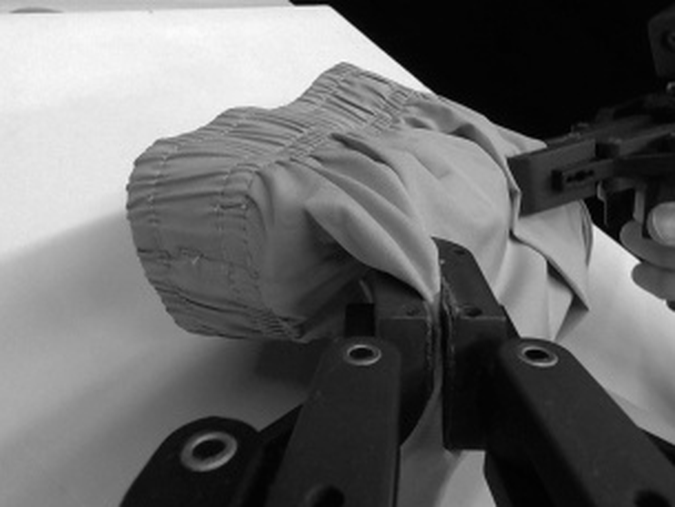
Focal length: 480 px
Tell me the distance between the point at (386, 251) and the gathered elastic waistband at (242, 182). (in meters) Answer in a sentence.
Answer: The gathered elastic waistband at (242, 182) lies at a distance from the point at (386, 251) of about 0.037 m.
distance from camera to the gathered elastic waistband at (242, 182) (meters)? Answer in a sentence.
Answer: The gathered elastic waistband at (242, 182) is at a depth of 0.109 m.
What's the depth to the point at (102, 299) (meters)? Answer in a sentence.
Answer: Looking through the camera, the point at (102, 299) is about 0.186 m away.
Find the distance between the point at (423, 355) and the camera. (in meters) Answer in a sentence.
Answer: From the lens, the point at (423, 355) is about 0.084 m away.
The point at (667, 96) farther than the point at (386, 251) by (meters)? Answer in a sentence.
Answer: The front-to-back separation from the point at (386, 251) back to the point at (667, 96) is 0.112 m.
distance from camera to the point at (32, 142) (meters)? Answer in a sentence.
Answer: Looking through the camera, the point at (32, 142) is about 0.219 m away.
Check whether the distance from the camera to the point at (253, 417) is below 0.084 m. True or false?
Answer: False.
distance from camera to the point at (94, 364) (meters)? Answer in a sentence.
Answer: In this image, the depth of the point at (94, 364) is roughly 0.170 m.
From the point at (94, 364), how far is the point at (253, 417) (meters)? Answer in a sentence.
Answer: From the point at (94, 364) to the point at (253, 417) it is 0.057 m.
